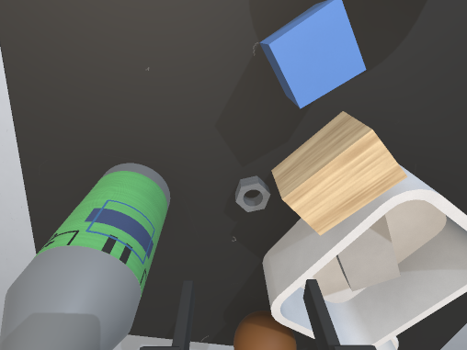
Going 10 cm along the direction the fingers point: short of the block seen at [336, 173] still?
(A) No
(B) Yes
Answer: A
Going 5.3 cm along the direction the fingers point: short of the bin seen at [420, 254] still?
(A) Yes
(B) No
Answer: A
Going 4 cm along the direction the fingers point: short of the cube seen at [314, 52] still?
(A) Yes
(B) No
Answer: A
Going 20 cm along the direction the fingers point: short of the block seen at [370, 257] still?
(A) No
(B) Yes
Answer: A
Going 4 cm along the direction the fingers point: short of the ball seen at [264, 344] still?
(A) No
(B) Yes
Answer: B
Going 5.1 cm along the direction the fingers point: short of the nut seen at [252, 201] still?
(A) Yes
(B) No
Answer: A
